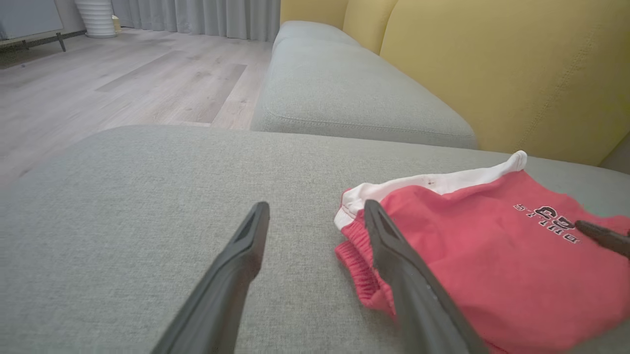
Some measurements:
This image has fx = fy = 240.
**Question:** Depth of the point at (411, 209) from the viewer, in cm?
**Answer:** 17.6 centimeters

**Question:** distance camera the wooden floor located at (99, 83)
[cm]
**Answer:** 138.2 centimeters

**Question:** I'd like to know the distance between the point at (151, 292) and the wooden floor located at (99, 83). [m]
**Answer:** 1.845 meters

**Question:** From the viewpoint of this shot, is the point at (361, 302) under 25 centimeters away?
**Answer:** yes

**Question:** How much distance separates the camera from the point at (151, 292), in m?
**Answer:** 0.154 meters

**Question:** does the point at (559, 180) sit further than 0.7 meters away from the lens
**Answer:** no

